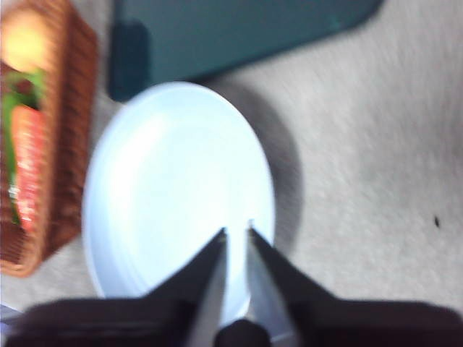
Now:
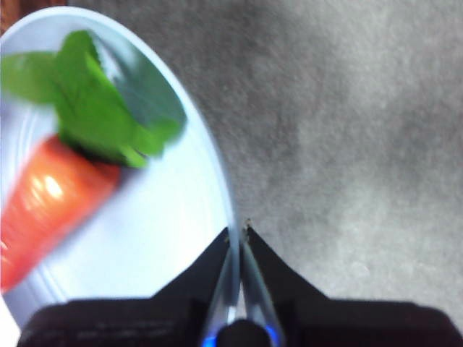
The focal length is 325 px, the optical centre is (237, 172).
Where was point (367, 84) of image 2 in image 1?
[311, 181]
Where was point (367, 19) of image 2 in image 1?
[307, 135]
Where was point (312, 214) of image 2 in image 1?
hidden
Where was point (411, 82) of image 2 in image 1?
[340, 180]
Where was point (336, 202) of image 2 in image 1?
hidden
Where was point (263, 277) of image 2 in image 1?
on the gripper
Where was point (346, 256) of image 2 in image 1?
hidden
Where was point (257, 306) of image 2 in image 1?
on the gripper
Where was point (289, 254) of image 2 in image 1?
hidden
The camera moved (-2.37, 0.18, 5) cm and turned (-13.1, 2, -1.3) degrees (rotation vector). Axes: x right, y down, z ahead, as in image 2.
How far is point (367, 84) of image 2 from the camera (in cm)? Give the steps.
Same point in image 1: (311, 181)
Lens distortion: small
Corrected for the turn = (311, 181) rotated by (13.1, -2, 1.3) degrees = (301, 108)
Disparity in x = 301 - 367 = -66 px
Pixels from centre = 301 - 237 = 64 px
Depth = (focal length × move right - pixels from centre × move ahead) / disparity = (325 × (-2.37) - 64 × 5) / (-66) = (-770.25 - 320) / (-66) = -1090.25 / (-66) = 16.5 cm
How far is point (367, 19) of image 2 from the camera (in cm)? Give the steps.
Same point in image 1: (307, 135)
Lens distortion: small
Corrected for the turn = (307, 135) rotated by (13.1, -2, 1.3) degrees = (300, 58)
Disparity in x = 300 - 367 = -67 px
Pixels from centre = 300 - 237 = 63 px
Depth = (focal length × move right - pixels from centre × move ahead) / disparity = (325 × (-2.37) - 63 × 5) / (-67) = (-770.25 - 315) / (-67) = -1085.25 / (-67) = 16.2 cm
